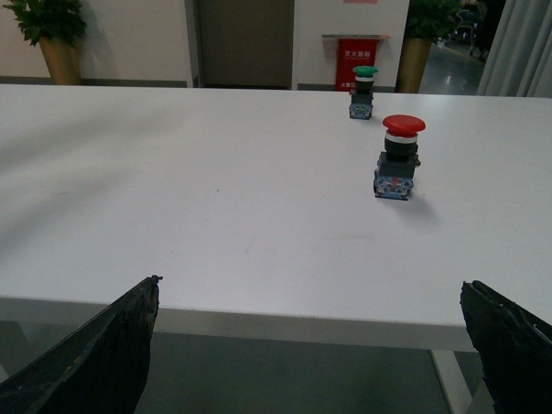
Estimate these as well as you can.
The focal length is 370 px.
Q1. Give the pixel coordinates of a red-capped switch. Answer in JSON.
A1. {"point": [397, 158]}

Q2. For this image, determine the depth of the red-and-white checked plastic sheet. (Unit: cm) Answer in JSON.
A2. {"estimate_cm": null}

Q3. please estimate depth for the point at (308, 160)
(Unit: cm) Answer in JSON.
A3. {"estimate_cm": 45}

